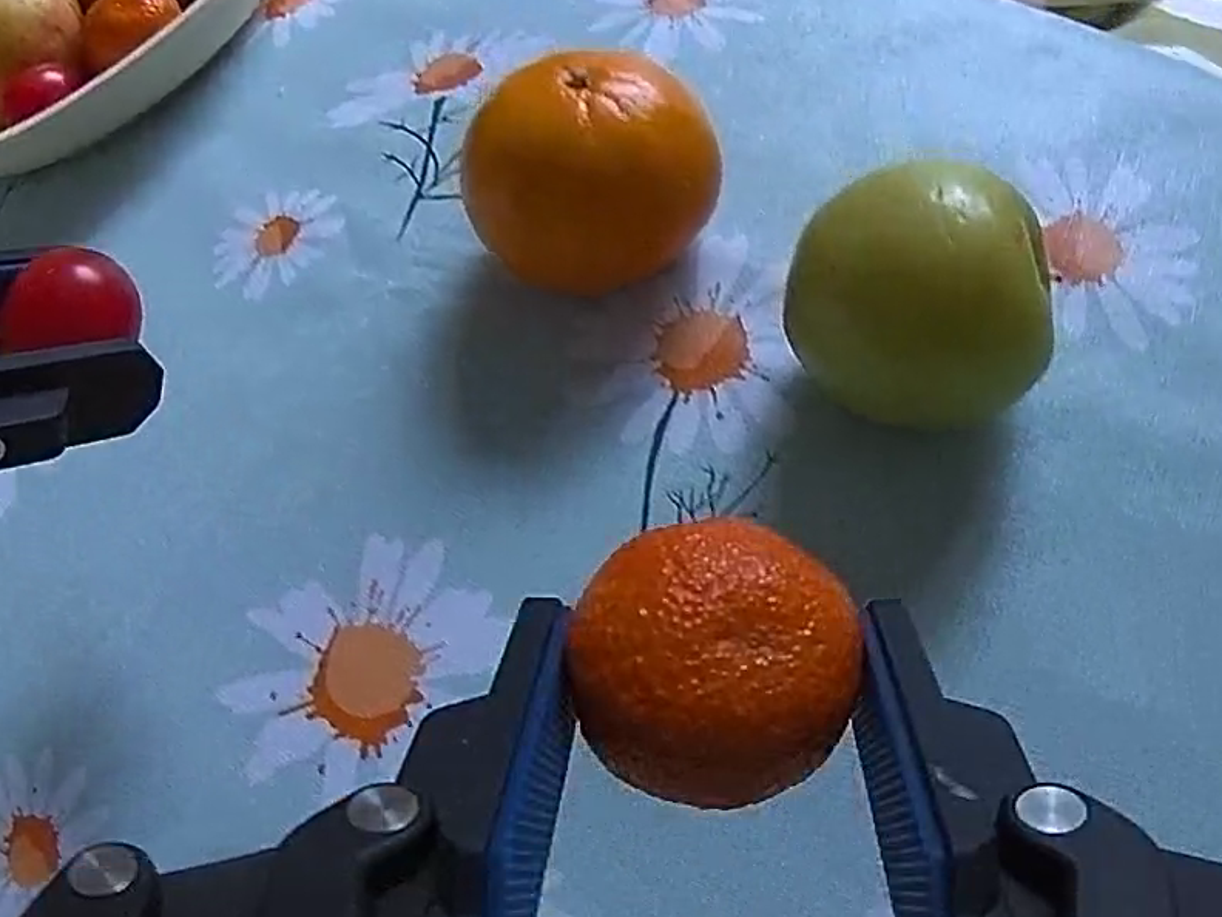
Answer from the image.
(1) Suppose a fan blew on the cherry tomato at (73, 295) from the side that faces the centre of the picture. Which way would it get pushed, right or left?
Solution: left
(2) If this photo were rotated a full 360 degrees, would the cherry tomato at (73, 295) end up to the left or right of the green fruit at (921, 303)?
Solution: left
